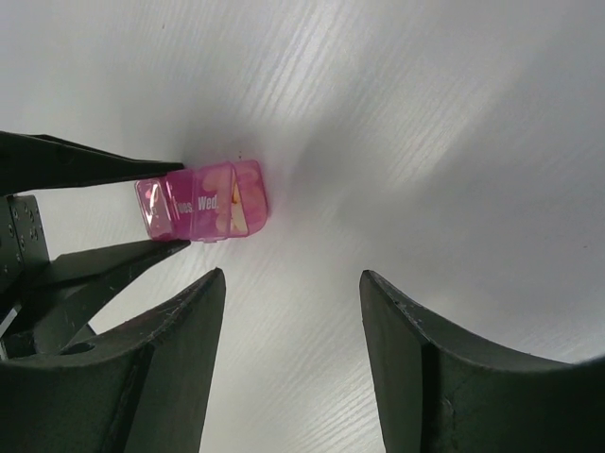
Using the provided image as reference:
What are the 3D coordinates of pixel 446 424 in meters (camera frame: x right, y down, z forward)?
(0.025, 0.034, 0.064)

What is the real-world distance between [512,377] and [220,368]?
257 mm

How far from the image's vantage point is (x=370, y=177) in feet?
0.560

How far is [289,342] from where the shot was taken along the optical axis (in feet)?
0.743

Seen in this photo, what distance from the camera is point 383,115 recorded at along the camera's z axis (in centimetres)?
16.0

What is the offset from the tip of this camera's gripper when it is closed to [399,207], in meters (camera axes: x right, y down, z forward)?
(0.047, -0.030, 0.018)

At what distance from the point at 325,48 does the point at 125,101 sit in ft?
0.503

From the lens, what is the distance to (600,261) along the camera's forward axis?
133 mm

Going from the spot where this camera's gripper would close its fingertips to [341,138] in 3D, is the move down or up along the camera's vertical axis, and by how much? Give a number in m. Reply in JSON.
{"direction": "up", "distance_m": 0.063}

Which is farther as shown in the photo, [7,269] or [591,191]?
[7,269]

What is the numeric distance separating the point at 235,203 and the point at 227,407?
0.176 m

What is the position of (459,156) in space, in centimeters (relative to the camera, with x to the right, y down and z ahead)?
(6.3, -3.0, 14.8)

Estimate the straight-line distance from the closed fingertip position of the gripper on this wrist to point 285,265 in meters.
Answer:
0.063

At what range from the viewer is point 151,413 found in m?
0.076

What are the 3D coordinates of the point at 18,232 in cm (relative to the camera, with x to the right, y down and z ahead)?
(-13.1, 0.1, 16.9)

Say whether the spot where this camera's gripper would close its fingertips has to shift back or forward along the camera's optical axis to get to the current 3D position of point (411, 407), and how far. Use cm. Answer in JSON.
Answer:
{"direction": "back", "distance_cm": 6.6}

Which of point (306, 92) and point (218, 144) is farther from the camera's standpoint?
point (218, 144)

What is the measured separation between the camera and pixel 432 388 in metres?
0.071

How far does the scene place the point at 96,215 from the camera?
1.001ft

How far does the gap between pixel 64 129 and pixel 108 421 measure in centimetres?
30.6

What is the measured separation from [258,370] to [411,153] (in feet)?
0.573

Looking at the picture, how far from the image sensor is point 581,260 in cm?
13.6

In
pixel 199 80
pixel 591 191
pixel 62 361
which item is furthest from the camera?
pixel 199 80

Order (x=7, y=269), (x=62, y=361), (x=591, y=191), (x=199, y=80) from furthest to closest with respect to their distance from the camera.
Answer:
(x=199, y=80) > (x=7, y=269) > (x=591, y=191) > (x=62, y=361)

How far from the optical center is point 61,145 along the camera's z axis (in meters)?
0.156

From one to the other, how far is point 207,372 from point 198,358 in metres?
0.014

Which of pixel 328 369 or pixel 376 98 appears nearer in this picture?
pixel 376 98
